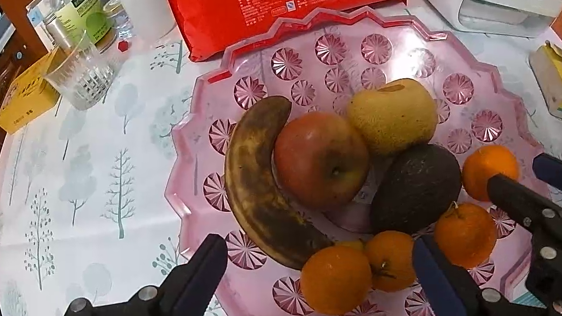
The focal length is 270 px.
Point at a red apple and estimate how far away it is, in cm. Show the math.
Location: (321, 159)
Edge pixels: (286, 125), (355, 194)
Size in the image = √((355 − 286)² + (194 − 125)²) = 98 px
Real size ≈ 6.6 cm
Depth = focal length × real size / size in the image = 270 × 6.6 / 98 = 18.2 cm
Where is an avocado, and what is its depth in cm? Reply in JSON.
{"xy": [420, 184], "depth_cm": 17.0}
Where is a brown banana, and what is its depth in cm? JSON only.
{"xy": [265, 214], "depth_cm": 15.6}
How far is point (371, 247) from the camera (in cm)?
15.8
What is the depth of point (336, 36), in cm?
22.9
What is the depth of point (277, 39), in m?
0.214
